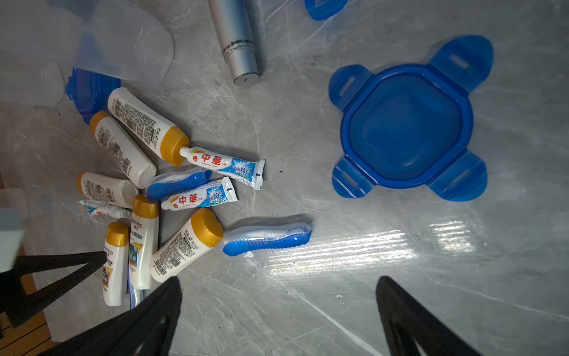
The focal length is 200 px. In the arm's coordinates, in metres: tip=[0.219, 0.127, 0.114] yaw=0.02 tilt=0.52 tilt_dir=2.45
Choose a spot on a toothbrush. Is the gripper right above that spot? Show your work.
Toothbrush: at (267, 239)
Going straight down, the gripper lands at: (322, 216)
Offset right in the picture ≈ -0.052 m
Offset up in the picture ≈ -0.025 m
Picture right, in the arm's axes = (cos(yaw), sin(yaw)) = (cos(0.02), sin(0.02)) = (1.000, 0.020)
Picture up, in the arm's axes = (-sin(yaw), cos(yaw)) = (-0.020, 1.000)
Move = offset right × picture right + offset up × picture up = -0.052 × (1.000, 0.020) + (-0.025) × (-0.020, 1.000) = (-0.051, -0.026) m
Target = tip + move = (0.219, 0.127) + (-0.051, -0.026) = (0.168, 0.101) m
Length of the move = √((-0.051)² + (-0.026)²) = 0.057 m
Lined up (within 0.02 m)? 0.057 ≥ 0.02, so no
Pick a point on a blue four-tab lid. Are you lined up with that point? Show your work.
Blue four-tab lid: at (406, 129)
Going straight down, the gripper lands at: (322, 216)
Offset right in the picture ≈ 0.063 m
Offset up in the picture ≈ 0.075 m
Picture right, in the arm's axes = (cos(yaw), sin(yaw)) = (cos(0.02), sin(0.02)) = (1.000, 0.020)
Picture up, in the arm's axes = (-sin(yaw), cos(yaw)) = (-0.020, 1.000)
Move = offset right × picture right + offset up × picture up = 0.063 × (1.000, 0.020) + 0.075 × (-0.020, 1.000) = (0.061, 0.076) m
Target = tip + move = (0.219, 0.127) + (0.061, 0.076) = (0.280, 0.203) m
Length of the move = √(0.061² + 0.076²) = 0.097 m
Lined up (within 0.02 m)? 0.097 ≥ 0.02, so no
